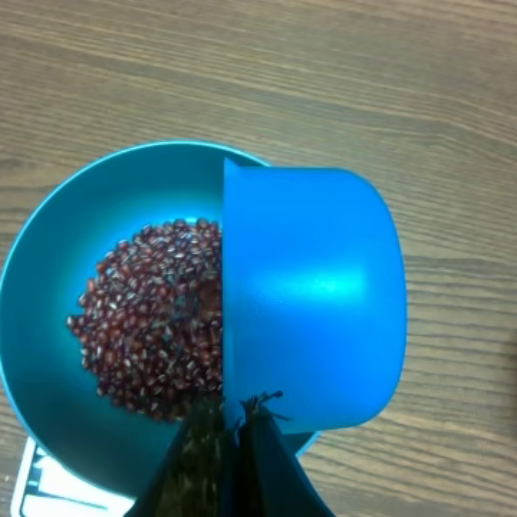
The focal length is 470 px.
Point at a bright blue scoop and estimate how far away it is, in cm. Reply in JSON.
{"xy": [313, 273], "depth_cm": 10.6}
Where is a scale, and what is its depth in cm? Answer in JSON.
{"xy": [52, 493], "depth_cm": 27.3}
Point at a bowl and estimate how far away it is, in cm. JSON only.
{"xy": [154, 184], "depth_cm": 25.6}
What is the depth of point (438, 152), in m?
0.352
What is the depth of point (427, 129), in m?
0.355
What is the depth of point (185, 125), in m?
0.338
